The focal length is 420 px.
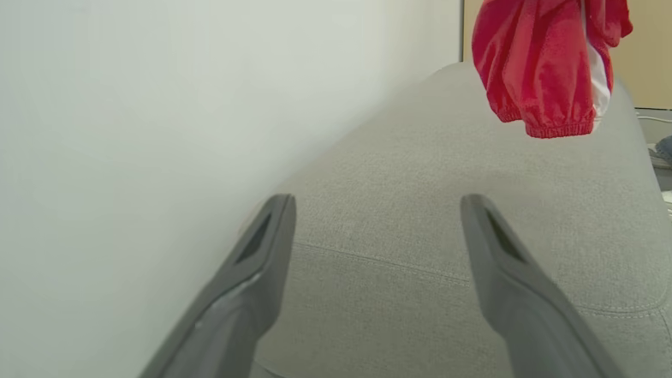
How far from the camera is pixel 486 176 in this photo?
0.565 m

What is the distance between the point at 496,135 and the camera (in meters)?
0.684

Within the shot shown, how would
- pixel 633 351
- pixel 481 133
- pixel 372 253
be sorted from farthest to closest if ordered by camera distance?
pixel 481 133 > pixel 372 253 > pixel 633 351

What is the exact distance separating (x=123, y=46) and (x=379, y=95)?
32.06 inches

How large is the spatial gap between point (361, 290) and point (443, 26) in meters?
1.489

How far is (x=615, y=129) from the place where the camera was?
69.2cm

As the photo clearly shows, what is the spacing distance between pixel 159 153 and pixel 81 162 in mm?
121

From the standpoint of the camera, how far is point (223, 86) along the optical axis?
2.595 ft

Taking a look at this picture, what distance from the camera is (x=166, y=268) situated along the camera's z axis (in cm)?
76.7

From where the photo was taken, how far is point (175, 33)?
2.270ft

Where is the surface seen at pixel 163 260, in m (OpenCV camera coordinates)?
(-0.296, 0.123, 0.761)

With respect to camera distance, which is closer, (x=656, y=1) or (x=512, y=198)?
(x=512, y=198)

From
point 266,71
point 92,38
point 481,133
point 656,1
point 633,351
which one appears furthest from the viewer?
point 656,1

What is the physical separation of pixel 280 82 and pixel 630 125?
72.2 centimetres

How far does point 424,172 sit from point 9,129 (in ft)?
1.744

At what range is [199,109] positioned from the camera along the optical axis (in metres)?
0.757

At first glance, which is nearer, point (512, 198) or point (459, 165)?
point (512, 198)

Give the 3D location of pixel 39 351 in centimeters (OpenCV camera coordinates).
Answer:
(-40.8, 22.5, 61.4)

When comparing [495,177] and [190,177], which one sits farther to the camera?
[190,177]

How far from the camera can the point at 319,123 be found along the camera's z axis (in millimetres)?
1065

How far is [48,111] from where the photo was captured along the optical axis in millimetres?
570

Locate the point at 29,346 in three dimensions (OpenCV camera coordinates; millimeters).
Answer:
(-413, 213, 601)

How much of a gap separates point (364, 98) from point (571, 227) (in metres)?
0.857
